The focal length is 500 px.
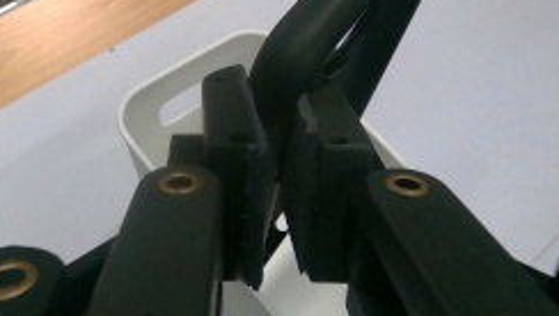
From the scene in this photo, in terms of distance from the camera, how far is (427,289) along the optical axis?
0.208 ft

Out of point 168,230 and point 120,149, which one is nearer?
point 168,230

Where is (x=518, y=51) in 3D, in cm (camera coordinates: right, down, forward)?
(18.7, -8.4, 40.8)

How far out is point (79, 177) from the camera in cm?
30.8

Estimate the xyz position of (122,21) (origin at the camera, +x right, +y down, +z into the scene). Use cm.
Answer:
(-13.1, -11.3, 40.2)

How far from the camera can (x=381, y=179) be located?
8.4cm

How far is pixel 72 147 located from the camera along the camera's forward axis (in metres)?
0.32

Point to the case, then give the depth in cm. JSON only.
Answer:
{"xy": [342, 5], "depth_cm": 10.4}

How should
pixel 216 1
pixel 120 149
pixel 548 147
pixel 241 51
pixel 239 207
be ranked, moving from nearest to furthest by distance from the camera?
pixel 239 207 → pixel 241 51 → pixel 120 149 → pixel 548 147 → pixel 216 1

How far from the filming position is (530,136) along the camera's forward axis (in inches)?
14.53

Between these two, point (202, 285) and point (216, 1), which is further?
point (216, 1)

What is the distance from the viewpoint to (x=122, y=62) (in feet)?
1.17

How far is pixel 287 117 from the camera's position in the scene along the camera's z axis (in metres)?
0.10

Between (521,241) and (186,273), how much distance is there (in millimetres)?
314

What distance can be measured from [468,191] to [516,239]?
0.04 metres

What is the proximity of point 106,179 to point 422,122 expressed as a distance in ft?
0.73

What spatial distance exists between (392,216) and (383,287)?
1.4 centimetres

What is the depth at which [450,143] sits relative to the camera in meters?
0.36
